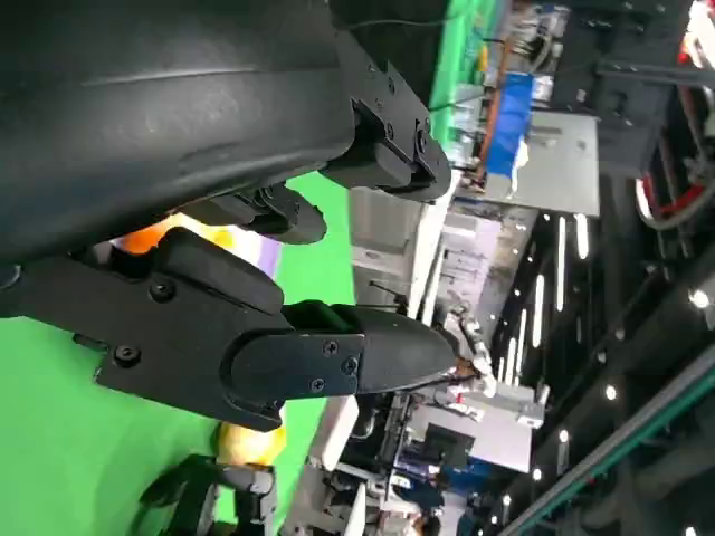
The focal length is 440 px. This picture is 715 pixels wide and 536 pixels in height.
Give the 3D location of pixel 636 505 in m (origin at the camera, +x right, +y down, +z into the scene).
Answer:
(2.421, 2.105, 3.859)

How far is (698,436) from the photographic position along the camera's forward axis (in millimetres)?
3440

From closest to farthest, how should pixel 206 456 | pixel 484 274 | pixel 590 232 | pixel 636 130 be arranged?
pixel 206 456, pixel 636 130, pixel 590 232, pixel 484 274

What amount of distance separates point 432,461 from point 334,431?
148.5cm

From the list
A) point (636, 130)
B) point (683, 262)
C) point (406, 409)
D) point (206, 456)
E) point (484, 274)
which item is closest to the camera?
point (206, 456)

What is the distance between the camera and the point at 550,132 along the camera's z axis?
60.83 inches

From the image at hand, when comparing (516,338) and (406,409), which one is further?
(516,338)

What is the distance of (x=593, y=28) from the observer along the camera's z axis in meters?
2.116

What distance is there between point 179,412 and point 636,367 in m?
5.046

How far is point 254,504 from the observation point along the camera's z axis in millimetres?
331

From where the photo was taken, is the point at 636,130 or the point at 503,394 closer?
the point at 636,130

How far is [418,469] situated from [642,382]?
2670mm

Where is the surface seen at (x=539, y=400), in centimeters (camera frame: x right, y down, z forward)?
(120.9, 90.6, 302.0)

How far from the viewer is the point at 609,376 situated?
480.2 centimetres

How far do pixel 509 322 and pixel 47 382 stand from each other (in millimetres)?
6861

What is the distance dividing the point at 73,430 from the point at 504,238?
6.680 meters

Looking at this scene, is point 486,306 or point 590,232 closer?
point 590,232

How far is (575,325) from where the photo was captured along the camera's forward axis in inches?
237.47

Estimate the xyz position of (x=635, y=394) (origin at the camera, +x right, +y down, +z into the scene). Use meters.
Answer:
(2.740, 1.270, 4.395)

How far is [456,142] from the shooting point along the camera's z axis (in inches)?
42.17

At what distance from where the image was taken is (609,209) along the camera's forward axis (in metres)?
5.676

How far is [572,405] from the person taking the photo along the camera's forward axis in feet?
18.254

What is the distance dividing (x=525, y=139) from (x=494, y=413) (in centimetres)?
249.6
